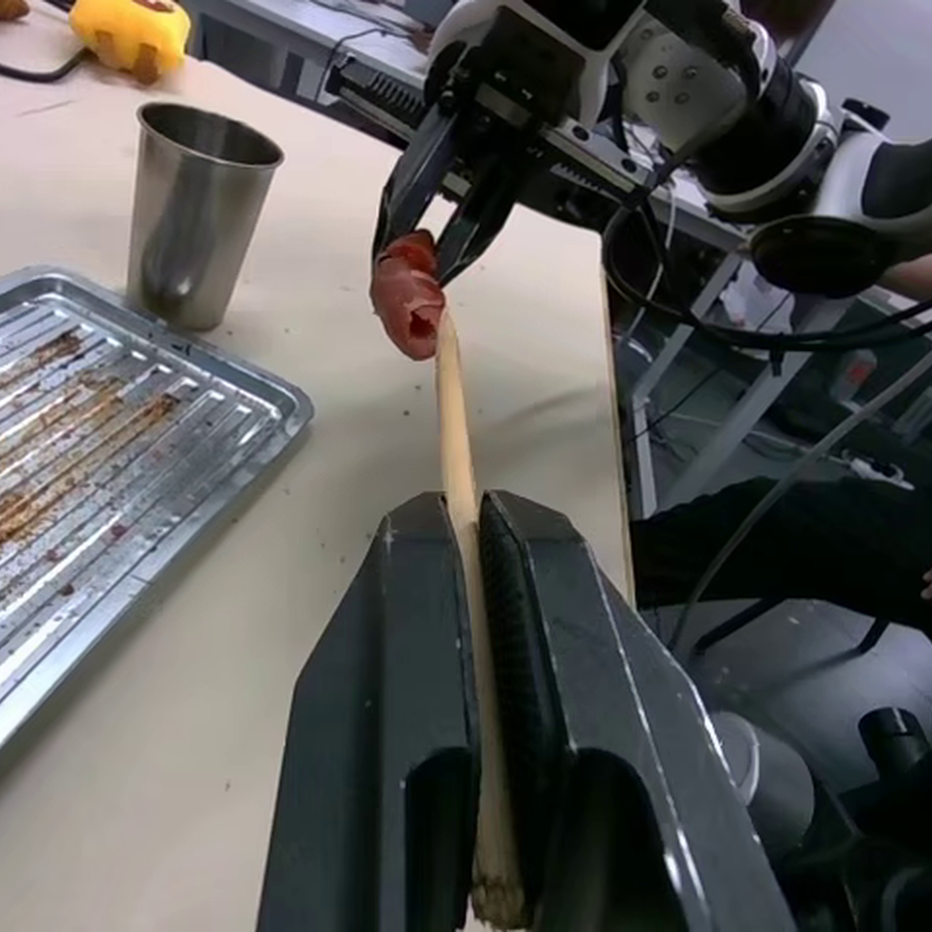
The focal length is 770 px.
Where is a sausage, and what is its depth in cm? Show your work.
Pixel: (406, 296)
Edges: (373, 303), (440, 291)
Span in the image = √((440 - 373)² + (303 - 291)²) = 68 px
Actual span ≈ 1.9 cm
Distance = focal length · actual span / span in the image = 770 · 1.9 / 68 = 21.5 cm
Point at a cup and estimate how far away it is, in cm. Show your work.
Pixel: (204, 166)
Edges: (136, 196), (248, 238)
Span in the image = √((248 - 136)² + (238 - 196)²) = 120 px
Actual span ≈ 5.0 cm
Distance = focal length · actual span / span in the image = 770 · 5.0 / 120 = 32.1 cm
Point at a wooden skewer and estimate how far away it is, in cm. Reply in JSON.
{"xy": [498, 901], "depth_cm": 6.5}
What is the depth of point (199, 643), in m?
0.23
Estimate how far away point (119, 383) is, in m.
0.31
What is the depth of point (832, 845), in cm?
36.5
